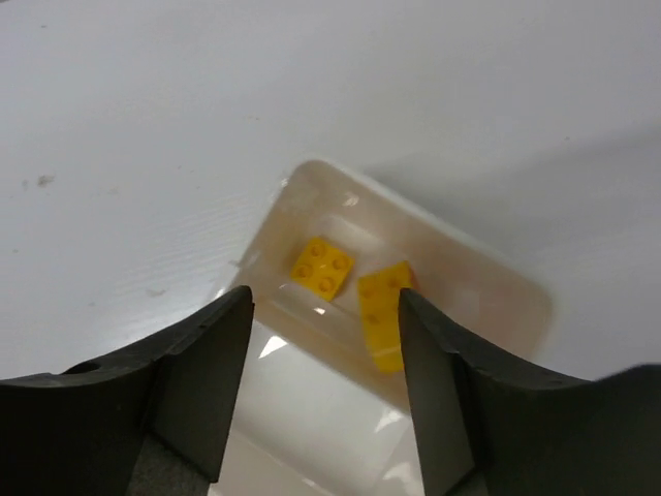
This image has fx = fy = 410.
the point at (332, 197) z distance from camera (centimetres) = 25
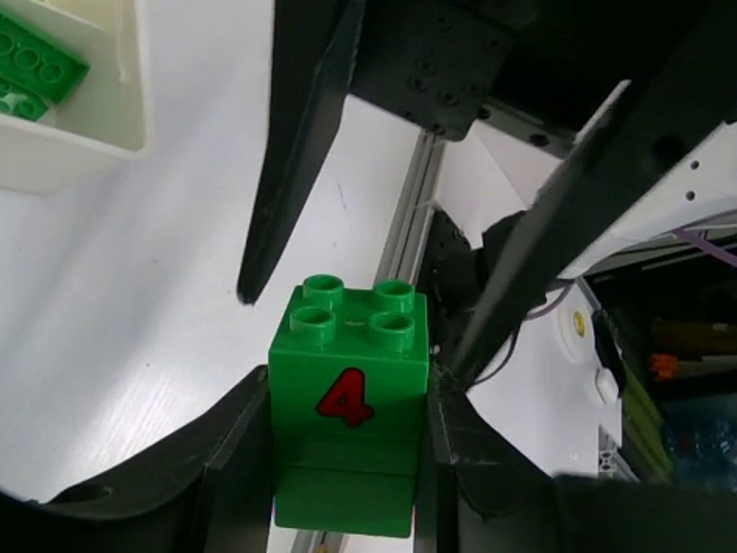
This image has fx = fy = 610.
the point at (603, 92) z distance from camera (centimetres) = 16
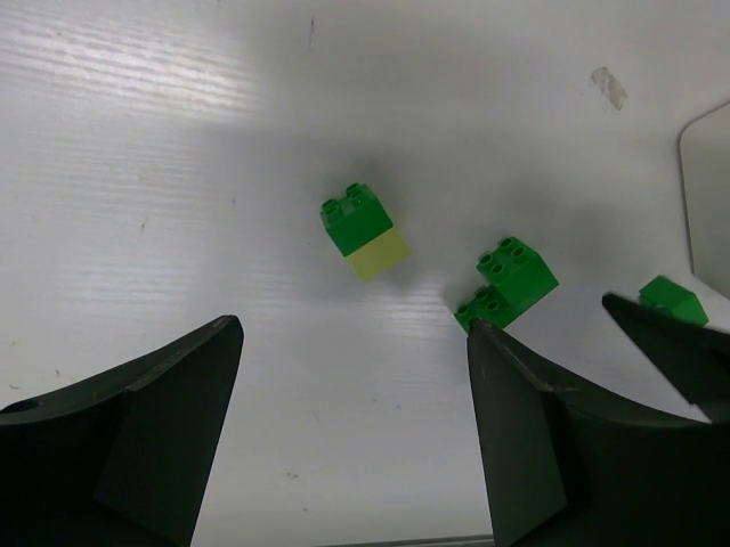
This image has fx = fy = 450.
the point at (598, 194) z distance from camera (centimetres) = 29
